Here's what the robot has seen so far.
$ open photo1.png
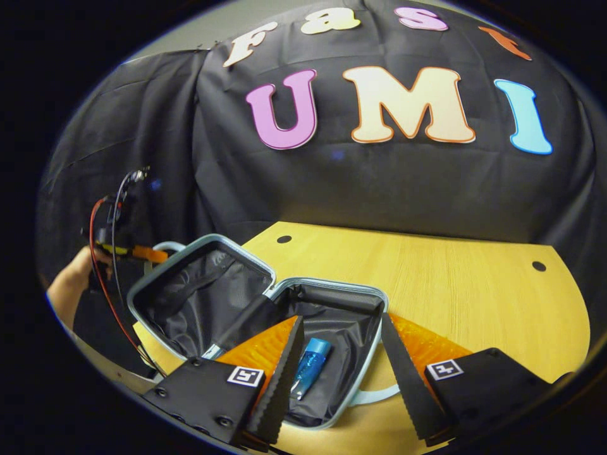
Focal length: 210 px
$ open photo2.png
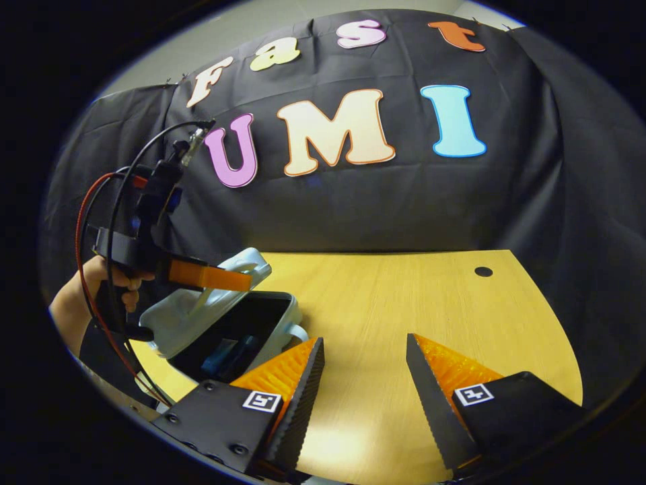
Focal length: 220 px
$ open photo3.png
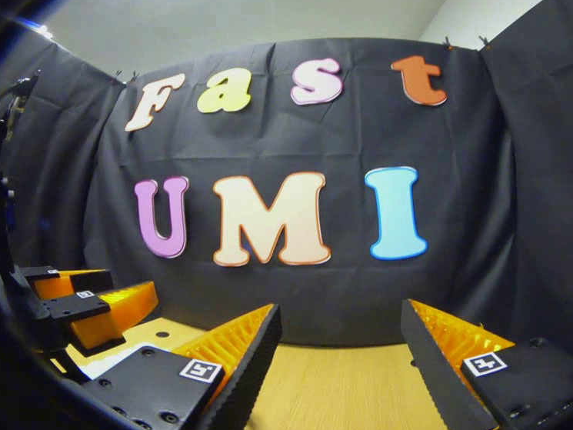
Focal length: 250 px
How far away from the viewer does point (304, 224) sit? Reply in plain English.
Roughly 0.709 m.
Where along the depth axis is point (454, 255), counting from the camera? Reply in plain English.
Its depth is about 0.583 m.
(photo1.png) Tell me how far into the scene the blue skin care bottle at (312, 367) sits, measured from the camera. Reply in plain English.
Around 0.239 m.
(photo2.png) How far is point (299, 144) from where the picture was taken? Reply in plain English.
Looks like 0.650 m.
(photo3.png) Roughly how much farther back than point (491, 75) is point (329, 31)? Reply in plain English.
Point (329, 31) sits 1.125 m further back.
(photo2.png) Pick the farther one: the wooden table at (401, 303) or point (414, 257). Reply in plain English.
Point (414, 257) sits farther back.
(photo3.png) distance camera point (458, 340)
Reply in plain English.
0.079 m, roughly.
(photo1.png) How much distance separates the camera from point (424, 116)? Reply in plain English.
0.405 m, roughly.
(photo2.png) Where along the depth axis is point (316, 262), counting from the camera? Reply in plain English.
Roughly 0.762 m from the viewpoint.
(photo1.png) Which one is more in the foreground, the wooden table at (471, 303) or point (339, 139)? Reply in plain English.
Looks like the wooden table at (471, 303).
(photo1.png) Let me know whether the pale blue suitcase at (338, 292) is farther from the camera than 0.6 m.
nope
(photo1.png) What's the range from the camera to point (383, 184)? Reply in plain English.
0.559 m or so.
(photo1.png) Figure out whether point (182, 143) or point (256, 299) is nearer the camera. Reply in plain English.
Point (256, 299), I think.
